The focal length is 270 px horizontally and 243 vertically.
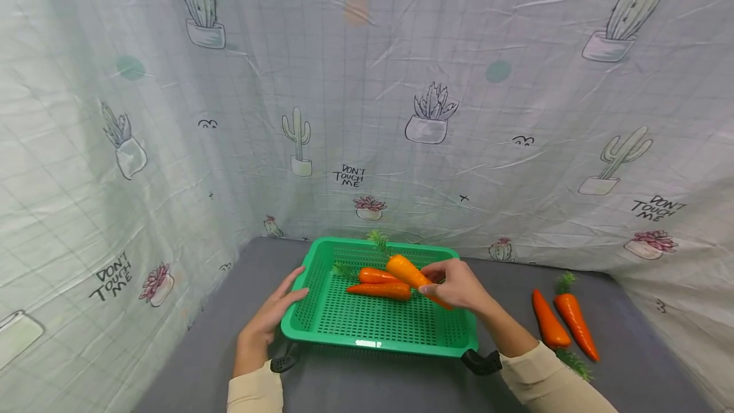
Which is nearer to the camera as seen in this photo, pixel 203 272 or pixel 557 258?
pixel 203 272

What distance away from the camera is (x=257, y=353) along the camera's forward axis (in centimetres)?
44.5

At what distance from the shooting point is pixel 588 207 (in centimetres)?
58.9

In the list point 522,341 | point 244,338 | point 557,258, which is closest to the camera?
point 522,341

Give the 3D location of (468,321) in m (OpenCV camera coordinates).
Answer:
(0.181, 0.229, 0.495)

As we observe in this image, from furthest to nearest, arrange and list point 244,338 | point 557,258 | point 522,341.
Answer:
1. point 557,258
2. point 244,338
3. point 522,341

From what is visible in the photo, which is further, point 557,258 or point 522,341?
point 557,258

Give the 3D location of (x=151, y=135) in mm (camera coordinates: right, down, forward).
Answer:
(-376, -139, 463)

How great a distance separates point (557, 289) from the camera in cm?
65.7

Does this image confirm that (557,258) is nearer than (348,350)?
No

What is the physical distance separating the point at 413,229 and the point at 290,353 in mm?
408

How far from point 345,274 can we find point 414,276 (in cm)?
22.2

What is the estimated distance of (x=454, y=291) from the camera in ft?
1.42

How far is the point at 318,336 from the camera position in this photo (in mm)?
473

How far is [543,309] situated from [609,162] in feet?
1.20

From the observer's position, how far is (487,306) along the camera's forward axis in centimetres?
41.1

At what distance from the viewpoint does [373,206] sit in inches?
26.24

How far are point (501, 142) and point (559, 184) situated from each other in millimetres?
176

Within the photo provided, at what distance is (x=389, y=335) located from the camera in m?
0.57

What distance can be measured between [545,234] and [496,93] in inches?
16.03

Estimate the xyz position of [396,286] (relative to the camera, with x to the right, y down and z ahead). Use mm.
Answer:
(60, 197, 619)

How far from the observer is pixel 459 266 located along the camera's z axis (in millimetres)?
457

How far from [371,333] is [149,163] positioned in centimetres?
55.1
